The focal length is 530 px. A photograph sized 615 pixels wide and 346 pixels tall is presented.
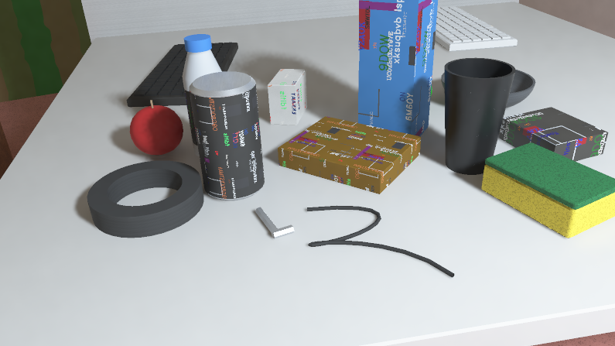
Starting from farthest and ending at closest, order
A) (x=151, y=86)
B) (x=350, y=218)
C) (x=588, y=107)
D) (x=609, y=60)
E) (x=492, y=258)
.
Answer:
(x=609, y=60), (x=151, y=86), (x=588, y=107), (x=350, y=218), (x=492, y=258)

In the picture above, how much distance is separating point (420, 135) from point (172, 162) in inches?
12.14

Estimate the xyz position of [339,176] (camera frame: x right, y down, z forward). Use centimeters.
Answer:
(3.5, 0.3, 57.7)

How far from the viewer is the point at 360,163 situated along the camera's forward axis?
0.57 m

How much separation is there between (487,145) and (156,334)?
380 millimetres

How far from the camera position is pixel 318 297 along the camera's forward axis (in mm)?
424

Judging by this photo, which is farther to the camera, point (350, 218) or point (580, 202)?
point (350, 218)

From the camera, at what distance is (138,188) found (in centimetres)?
58.3

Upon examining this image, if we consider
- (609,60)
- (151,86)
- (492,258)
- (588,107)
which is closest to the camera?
(492,258)

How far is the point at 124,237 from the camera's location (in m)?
0.51

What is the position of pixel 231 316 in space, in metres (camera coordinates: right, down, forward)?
(-0.059, 0.111, 0.410)

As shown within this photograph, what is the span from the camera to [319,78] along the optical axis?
890 millimetres

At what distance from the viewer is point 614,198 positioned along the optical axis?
48.9 cm

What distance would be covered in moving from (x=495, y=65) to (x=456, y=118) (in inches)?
2.97

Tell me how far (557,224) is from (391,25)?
0.884 feet

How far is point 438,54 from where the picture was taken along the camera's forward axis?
97.9cm

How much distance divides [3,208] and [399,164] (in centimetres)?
42.9

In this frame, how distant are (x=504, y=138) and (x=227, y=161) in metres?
0.35

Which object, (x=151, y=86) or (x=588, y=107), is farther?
(x=151, y=86)

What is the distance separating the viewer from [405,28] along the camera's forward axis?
1.908ft

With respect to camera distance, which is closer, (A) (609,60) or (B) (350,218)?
(B) (350,218)

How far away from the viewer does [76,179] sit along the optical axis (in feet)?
2.01

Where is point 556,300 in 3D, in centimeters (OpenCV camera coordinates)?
(19.2, 9.8, 41.2)
